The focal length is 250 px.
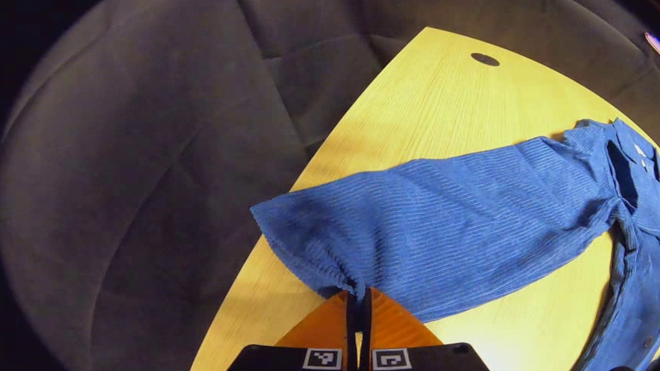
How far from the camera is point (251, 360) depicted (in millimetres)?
63

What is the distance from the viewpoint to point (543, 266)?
129mm

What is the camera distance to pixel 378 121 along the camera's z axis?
247mm

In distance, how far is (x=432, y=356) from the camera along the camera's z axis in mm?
60

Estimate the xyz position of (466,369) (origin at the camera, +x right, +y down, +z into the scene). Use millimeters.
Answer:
(44, 69, 49)

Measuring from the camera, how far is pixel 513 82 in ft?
0.929

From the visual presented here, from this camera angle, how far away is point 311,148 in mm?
691

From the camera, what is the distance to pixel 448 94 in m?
0.266

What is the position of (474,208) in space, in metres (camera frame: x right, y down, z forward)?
(0.119, 0.020, 0.176)

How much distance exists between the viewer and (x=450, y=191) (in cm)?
18.5

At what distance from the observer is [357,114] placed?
0.256 m
